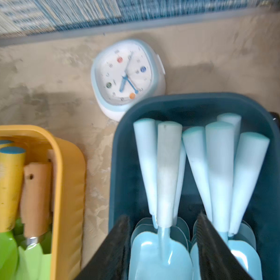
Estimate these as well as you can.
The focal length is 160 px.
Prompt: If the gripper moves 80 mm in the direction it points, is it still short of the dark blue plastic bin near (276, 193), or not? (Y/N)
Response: N

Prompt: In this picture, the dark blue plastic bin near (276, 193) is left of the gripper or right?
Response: Right

